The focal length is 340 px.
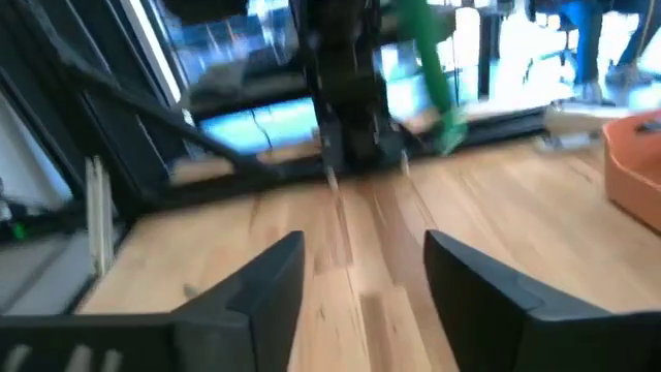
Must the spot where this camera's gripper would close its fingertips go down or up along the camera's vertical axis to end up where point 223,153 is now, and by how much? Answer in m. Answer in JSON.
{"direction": "up", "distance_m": 0.065}

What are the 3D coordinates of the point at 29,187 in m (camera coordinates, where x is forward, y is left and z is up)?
(2.368, 2.197, -0.005)

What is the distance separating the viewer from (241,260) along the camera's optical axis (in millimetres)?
387

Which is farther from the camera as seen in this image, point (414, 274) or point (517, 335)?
point (414, 274)

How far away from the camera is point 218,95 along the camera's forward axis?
2.621 feet

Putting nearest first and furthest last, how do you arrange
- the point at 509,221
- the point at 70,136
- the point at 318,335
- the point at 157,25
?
the point at 318,335 → the point at 509,221 → the point at 70,136 → the point at 157,25

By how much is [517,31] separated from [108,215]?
3.537 metres

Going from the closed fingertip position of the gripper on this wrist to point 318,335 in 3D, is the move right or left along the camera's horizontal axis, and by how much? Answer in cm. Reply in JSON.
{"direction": "left", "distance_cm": 2.6}

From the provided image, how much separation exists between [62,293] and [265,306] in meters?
0.468

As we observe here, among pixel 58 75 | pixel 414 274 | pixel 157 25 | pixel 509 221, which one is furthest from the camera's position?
pixel 157 25

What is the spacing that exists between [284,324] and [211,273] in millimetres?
332

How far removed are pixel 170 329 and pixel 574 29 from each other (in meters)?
3.360

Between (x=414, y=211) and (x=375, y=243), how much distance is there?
0.070m

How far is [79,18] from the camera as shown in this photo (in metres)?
2.345

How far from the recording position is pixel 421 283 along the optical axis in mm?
313

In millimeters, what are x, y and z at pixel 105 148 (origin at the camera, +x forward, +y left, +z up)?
(450, 313, 52)

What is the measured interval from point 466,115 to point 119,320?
58.8 cm

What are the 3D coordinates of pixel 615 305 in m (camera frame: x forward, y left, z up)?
(0.260, -0.218, -0.093)

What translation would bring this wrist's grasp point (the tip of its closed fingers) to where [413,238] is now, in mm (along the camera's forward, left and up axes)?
(256, -73, -37)

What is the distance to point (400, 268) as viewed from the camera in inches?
13.13

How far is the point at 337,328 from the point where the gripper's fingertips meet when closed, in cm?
20.9

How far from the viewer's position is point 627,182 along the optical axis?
1.047 feet

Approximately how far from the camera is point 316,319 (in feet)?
0.989

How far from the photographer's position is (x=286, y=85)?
2.616ft

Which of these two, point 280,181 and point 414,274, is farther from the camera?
point 280,181

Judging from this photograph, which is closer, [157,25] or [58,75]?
[58,75]

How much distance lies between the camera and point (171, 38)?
3039 mm
